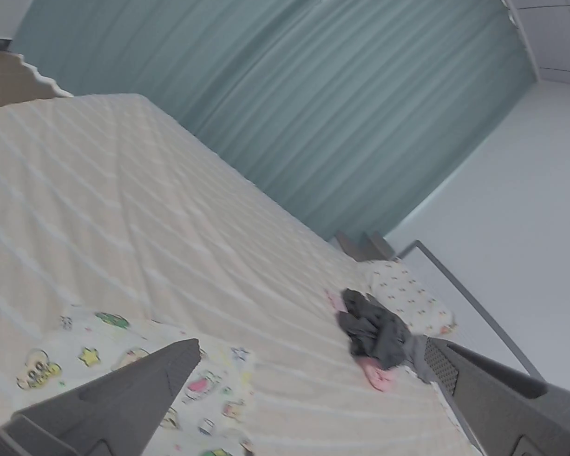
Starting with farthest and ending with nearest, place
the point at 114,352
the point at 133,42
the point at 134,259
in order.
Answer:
the point at 133,42
the point at 134,259
the point at 114,352

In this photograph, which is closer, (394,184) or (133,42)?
(133,42)

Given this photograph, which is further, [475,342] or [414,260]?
[414,260]

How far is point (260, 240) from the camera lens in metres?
0.888

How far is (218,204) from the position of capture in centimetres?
84.8

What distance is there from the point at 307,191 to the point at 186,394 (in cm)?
151.9

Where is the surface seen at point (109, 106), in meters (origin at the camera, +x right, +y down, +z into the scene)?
(-0.655, -0.440, 0.729)

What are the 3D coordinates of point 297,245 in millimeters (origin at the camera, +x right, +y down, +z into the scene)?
(55, 81, 1129)

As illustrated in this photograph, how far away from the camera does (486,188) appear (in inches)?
56.10

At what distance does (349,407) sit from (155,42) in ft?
6.101

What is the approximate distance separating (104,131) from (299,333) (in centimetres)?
81.3

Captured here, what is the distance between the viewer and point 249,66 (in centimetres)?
124.9

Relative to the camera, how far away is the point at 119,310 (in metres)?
0.324

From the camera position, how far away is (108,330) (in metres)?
0.289

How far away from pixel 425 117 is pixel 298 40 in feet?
3.432

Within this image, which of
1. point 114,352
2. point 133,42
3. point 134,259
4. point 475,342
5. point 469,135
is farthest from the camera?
point 469,135

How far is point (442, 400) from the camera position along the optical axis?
0.867 metres

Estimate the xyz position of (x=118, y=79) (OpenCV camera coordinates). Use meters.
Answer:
(-1.025, -0.879, 1.159)

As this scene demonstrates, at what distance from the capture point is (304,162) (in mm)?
1594

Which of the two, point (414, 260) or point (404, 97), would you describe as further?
point (414, 260)

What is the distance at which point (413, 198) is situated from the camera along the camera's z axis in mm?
1828

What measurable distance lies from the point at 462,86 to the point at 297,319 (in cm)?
201.0

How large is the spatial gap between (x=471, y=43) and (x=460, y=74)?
0.927 ft
